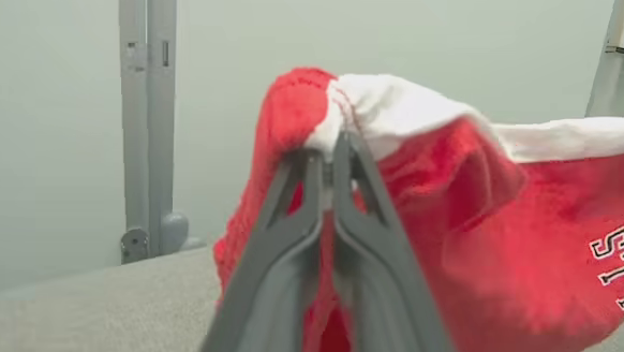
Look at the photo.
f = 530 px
nearest pick (point x=159, y=140, point x=128, y=347) = point x=128, y=347
point x=263, y=42 distance from viewpoint = 754 mm
point x=70, y=220 depth estimate = 718 mm
point-to-point distance point x=159, y=140–point x=128, y=347 = 437 mm
estimated depth of point x=78, y=196 = 709 mm
